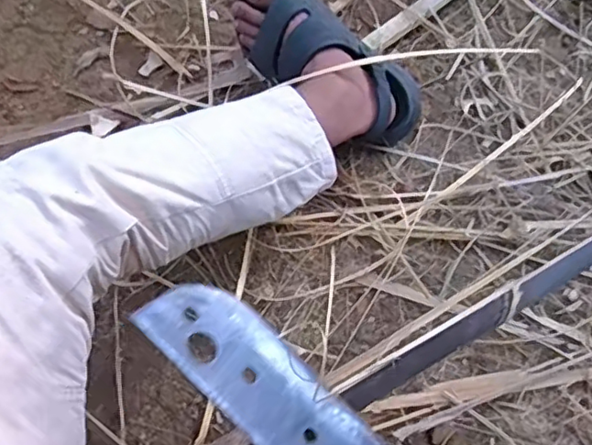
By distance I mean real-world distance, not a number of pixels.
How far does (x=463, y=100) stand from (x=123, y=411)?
561 millimetres

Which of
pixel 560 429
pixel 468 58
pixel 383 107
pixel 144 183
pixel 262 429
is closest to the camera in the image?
pixel 262 429

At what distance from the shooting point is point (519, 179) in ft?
2.432

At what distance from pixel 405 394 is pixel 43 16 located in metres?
0.733

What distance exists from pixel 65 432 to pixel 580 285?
1.851 feet

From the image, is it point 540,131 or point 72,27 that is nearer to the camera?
point 540,131

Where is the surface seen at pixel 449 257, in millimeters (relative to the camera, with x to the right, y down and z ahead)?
(182, 41, 710)

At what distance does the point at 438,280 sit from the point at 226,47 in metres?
0.425

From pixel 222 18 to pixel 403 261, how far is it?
1.490ft

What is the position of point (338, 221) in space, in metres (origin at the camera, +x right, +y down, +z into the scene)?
(0.051, -0.001, 0.727)

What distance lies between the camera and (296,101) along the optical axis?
0.638 metres

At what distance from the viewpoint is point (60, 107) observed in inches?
33.30

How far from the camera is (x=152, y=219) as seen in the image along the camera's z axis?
52.7 centimetres

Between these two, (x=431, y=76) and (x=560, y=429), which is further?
(x=431, y=76)

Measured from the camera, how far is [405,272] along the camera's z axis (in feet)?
2.324

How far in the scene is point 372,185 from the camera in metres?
0.740

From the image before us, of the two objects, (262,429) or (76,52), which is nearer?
(262,429)

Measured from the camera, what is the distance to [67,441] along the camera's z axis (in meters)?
0.446

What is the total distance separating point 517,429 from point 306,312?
10.29 inches

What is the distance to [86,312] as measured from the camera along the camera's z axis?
19.11 inches

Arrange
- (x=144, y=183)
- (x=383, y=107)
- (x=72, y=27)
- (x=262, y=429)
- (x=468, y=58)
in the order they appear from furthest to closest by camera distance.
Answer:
(x=72, y=27), (x=468, y=58), (x=383, y=107), (x=144, y=183), (x=262, y=429)

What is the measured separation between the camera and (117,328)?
69.7 centimetres

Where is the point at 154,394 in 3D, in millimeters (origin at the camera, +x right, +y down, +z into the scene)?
(-155, 188, 666)
